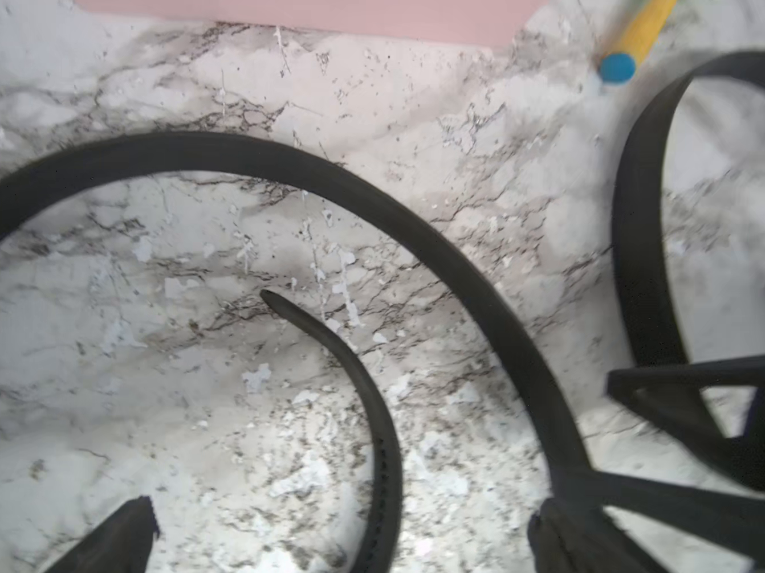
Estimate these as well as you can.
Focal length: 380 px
Operator: For alignment with the black strap at (23, 196), how should the TCP move sideways and vertically in the tool frame (centimeters)? Count right and down as positive.
Robot: (-14.6, -4.7)
Operator: How far does the arm still need to advance before the fingertips are even with the black strap at (23, 196) (centimeters)?
Robot: 11.8
